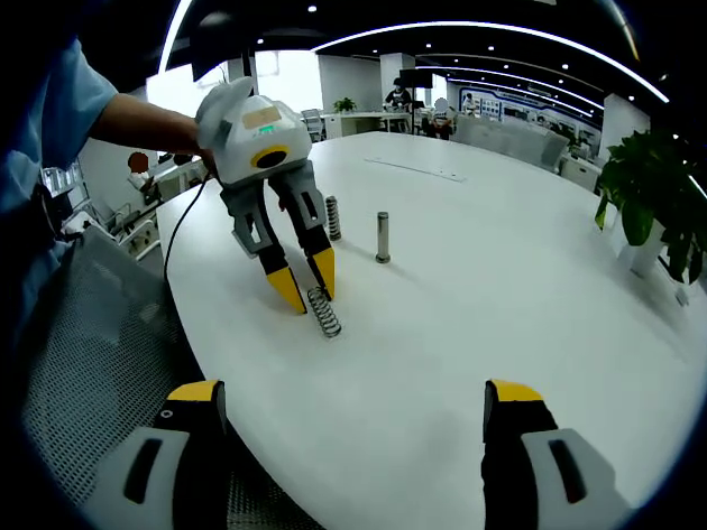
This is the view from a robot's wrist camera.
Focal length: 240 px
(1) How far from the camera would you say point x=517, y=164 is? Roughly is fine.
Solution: 71 centimeters
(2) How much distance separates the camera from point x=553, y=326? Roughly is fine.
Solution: 17 centimeters
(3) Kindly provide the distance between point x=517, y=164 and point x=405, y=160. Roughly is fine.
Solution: 51 centimeters
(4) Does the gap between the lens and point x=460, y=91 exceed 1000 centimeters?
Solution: No
